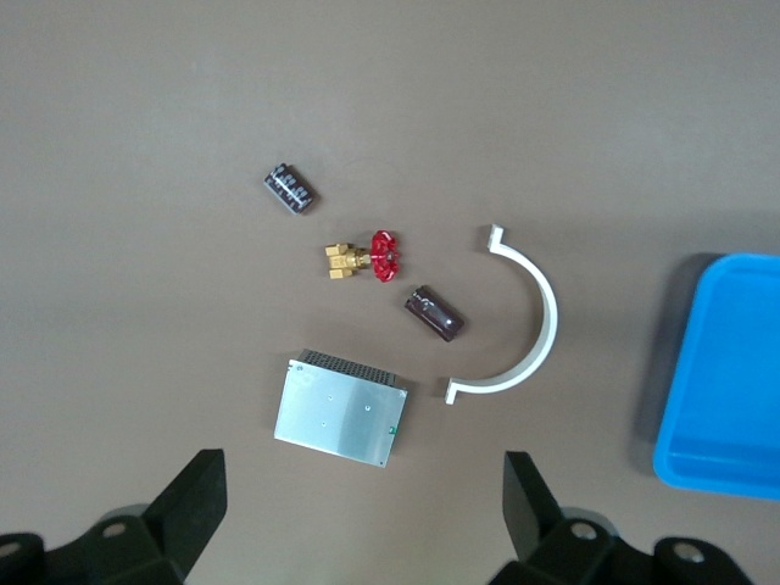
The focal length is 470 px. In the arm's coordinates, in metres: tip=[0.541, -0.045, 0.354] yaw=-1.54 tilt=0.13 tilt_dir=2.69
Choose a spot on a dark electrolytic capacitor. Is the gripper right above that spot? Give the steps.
Dark electrolytic capacitor: at (423, 304)
Spot straight below the gripper: (404, 288)
Gap right in the picture ~ 0.021 m
Gap up in the picture ~ -0.013 m
Picture right, in the arm's axes = (cos(yaw), sin(yaw)) = (cos(-1.54), sin(-1.54)) = (0.031, -1.000)
Picture up, in the arm's axes = (-sin(yaw), cos(yaw)) = (1.000, 0.031)
Move = gap right * picture right + gap up * picture up = 0.021 * (0.031, -1.000) + (-0.013) * (1.000, 0.031) = (-0.012, -0.021) m
Goal = tip + move = (0.541, -0.045) + (-0.012, -0.021) = (0.529, -0.066) m
Length of the move = sqrt((-0.012)**2 + (-0.021)**2) = 0.024 m
Lined up (within 0.02 m)? 0.024 >= 0.02, so no
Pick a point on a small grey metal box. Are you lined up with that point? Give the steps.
Small grey metal box: at (339, 408)
Spot straight below the gripper: (404, 288)
Gap right in the picture ~ -0.071 m
Gap up in the picture ~ -0.126 m
Picture right, in the arm's axes = (cos(yaw), sin(yaw)) = (cos(-1.54), sin(-1.54)) = (0.031, -1.000)
Picture up, in the arm's axes = (-sin(yaw), cos(yaw)) = (1.000, 0.031)
Move = gap right * picture right + gap up * picture up = -0.071 * (0.031, -1.000) + (-0.126) * (1.000, 0.031) = (-0.128, 0.067) m
Goal = tip + move = (0.541, -0.045) + (-0.128, 0.067) = (0.413, 0.022) m
Length of the move = sqrt((-0.128)**2 + 0.067**2) = 0.144 m
Lined up (within 0.02 m)? 0.144 >= 0.02, so no
